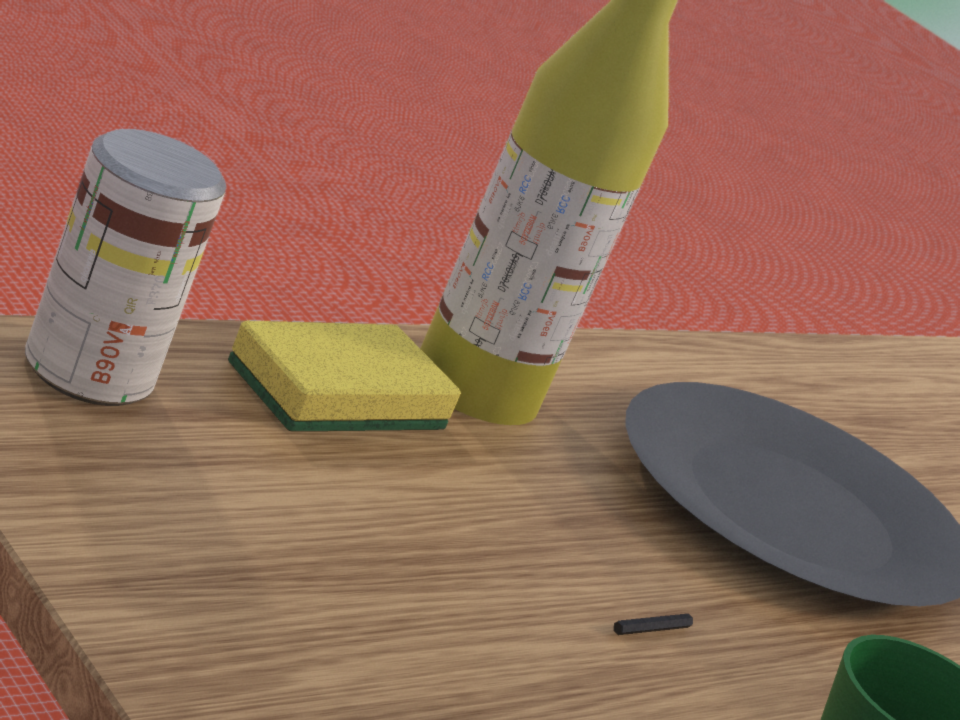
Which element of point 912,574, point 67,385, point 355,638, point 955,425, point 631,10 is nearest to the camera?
point 355,638

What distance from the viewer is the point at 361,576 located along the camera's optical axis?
98.8cm

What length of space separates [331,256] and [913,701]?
2396 mm

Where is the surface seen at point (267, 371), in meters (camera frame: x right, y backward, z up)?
(-0.110, -1.095, -0.006)

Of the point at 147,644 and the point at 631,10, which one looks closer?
the point at 147,644

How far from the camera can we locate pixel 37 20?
12.155 ft

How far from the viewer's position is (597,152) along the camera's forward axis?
1.109 meters

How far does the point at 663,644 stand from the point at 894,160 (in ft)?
13.590

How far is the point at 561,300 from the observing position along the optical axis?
115.0cm

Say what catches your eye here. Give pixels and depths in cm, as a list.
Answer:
- plate (798,492): 124.3 cm

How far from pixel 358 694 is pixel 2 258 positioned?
2.079m

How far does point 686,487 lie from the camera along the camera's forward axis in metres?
1.175

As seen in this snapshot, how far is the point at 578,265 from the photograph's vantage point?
114.2 cm

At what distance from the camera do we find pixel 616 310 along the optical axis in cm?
355.1

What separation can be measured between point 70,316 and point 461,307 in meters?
0.239

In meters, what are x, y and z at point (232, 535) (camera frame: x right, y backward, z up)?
(-0.114, -0.976, -0.081)

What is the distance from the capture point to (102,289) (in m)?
1.001

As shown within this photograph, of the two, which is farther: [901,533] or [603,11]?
[901,533]
